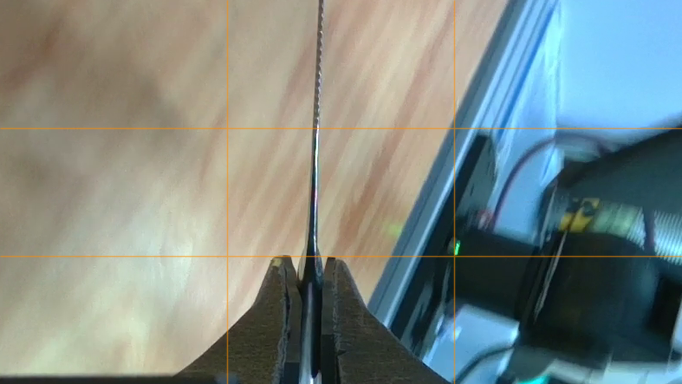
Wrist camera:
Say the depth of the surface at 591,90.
approximately 671 millimeters
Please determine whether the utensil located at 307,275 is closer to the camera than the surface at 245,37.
yes
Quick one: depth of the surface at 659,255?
approximately 352 millimeters
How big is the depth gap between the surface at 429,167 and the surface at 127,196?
approximately 215 millimeters
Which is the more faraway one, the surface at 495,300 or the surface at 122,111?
the surface at 495,300
